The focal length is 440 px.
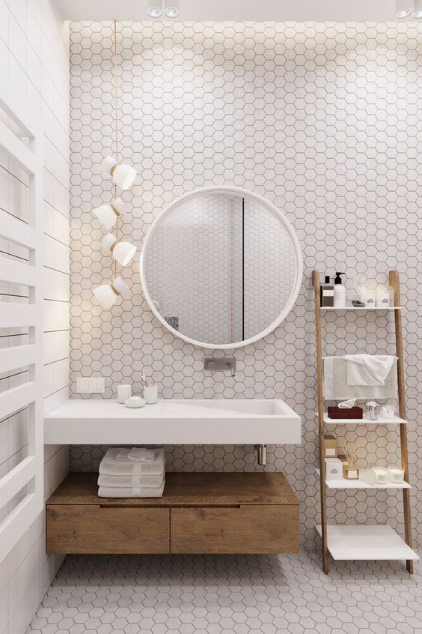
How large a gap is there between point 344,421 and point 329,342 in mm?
470

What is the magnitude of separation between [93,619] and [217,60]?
298 cm

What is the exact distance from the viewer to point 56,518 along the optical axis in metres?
2.09

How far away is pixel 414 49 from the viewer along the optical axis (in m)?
2.61

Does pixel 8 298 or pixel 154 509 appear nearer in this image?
pixel 8 298

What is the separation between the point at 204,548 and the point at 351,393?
112 centimetres

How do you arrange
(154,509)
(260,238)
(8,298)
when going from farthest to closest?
(260,238), (154,509), (8,298)

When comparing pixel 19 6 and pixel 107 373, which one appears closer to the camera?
pixel 19 6

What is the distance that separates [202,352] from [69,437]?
2.84 ft

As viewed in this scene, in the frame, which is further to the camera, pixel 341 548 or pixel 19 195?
pixel 341 548

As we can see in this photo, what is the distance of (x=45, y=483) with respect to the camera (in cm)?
210

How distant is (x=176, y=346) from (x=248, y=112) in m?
1.44

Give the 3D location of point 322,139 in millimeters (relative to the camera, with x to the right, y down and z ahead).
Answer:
(659, -1054, 2592)

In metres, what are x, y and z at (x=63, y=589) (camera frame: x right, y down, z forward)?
(-0.73, 1.34, 2.15)

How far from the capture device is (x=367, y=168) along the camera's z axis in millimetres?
2598

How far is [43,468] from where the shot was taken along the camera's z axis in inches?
75.4

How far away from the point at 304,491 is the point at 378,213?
5.57ft

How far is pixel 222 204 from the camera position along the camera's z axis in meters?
2.53

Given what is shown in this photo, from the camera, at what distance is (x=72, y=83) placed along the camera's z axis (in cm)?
254

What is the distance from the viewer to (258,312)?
8.29 ft

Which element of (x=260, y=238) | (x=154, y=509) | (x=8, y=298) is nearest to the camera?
(x=8, y=298)

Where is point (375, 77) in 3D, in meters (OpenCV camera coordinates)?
(0.98, -1.42, 2.60)

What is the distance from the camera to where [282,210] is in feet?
8.45
